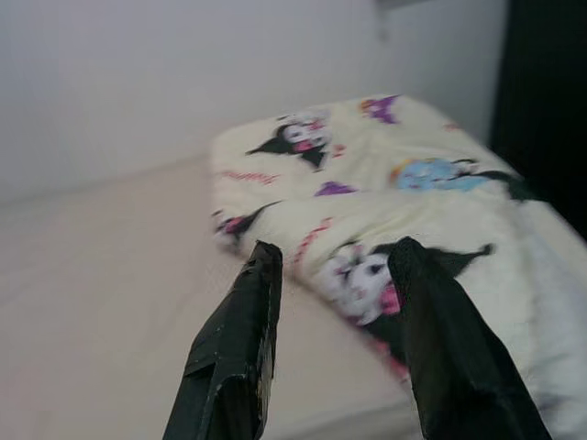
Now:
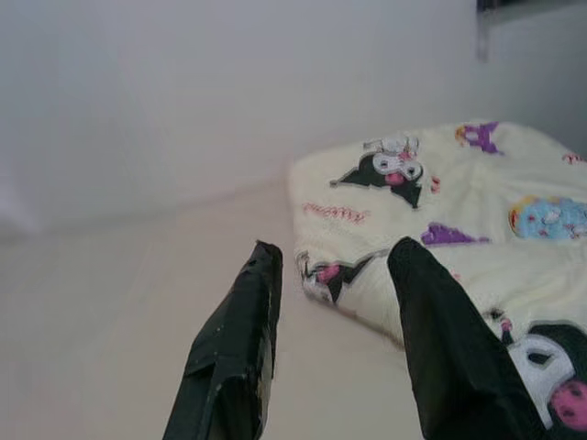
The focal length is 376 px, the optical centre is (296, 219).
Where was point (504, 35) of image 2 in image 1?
[400, 19]
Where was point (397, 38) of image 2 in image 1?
[305, 20]
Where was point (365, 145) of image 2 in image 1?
[280, 119]
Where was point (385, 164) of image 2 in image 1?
[296, 134]
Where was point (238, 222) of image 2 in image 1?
[166, 191]
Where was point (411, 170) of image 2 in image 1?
[318, 139]
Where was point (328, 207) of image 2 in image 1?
[244, 174]
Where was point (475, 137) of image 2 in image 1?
[377, 109]
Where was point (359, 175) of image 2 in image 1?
[272, 145]
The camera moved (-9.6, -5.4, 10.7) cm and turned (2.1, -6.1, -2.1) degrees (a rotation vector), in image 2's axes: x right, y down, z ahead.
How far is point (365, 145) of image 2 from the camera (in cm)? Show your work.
Same point in image 1: (280, 119)
Lens distortion: small
Without the rotation = (280, 119) rotated by (-2.1, 6.1, 2.1) degrees = (323, 134)
Parallax in x = 323 - 365 = -42 px
Pixels from centre = 323 - 296 = 27 px
Depth = (focal length * move right - pixels from centre * move ahead) / parallax = (376 * (-9.6) - 27 * 10.7) / (-42) = (-3609.6 - 288.9) / (-42) = -3898.5 / (-42) = 92.8 cm
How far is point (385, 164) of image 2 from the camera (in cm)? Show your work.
Same point in image 1: (296, 134)
Lens distortion: small
Without the rotation = (296, 134) rotated by (-2.1, 6.1, 2.1) degrees = (339, 149)
Parallax in x = 339 - 385 = -46 px
Pixels from centre = 339 - 296 = 43 px
Depth = (focal length * move right - pixels from centre * move ahead) / parallax = (376 * (-9.6) - 43 * 10.7) / (-46) = (-3609.6 - 460.1) / (-46) = -4069.7 / (-46) = 88.5 cm
